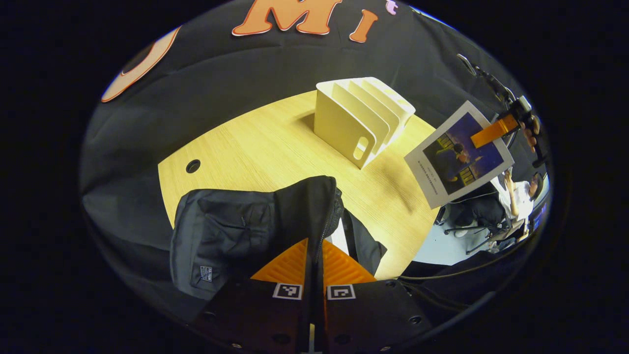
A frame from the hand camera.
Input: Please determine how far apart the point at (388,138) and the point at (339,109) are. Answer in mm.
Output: The Euclidean distance from the point at (388,138) to the point at (339,109) measures 241 millimeters.
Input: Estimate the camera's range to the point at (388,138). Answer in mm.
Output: From the viewpoint of this photo, the point at (388,138) is 491 millimeters away.
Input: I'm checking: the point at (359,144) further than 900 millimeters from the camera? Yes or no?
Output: No
